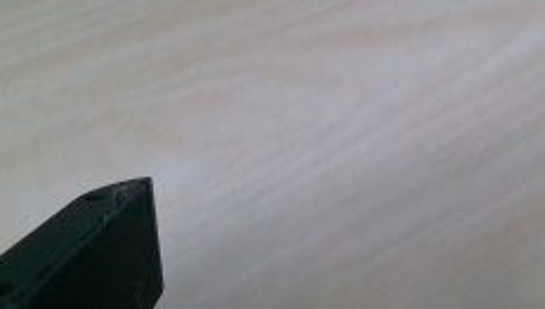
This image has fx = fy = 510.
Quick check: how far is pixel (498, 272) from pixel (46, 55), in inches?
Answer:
approximately 5.7 in
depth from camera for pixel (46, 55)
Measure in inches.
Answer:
approximately 6.6 in
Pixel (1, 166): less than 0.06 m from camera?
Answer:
nope
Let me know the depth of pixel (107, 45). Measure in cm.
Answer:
approximately 16.7 cm
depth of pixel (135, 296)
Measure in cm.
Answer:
approximately 8.7 cm
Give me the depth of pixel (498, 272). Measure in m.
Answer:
approximately 0.115 m
